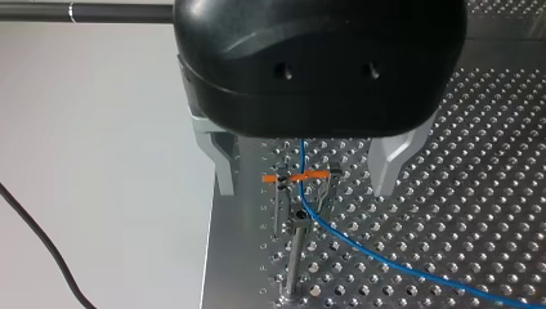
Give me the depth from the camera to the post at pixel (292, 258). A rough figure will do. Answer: About 11 inches.
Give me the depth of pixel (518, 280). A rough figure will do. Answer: About 13 inches.
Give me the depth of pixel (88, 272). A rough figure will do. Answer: About 14 inches.
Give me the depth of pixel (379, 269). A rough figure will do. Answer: About 13 inches.
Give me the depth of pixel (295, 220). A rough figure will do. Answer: About 9 inches.
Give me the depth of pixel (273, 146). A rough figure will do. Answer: About 17 inches.
